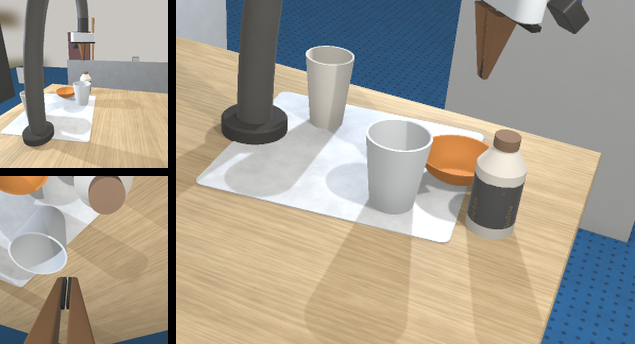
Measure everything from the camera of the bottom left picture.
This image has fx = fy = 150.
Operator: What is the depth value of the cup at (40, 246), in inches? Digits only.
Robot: 10.3
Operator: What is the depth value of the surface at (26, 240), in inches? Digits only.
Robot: 9.6
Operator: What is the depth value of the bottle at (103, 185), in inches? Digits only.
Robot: 4.6
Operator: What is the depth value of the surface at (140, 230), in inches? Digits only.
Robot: 11.4
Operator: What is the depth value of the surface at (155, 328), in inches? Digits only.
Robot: 24.9
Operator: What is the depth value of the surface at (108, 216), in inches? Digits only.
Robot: 10.6
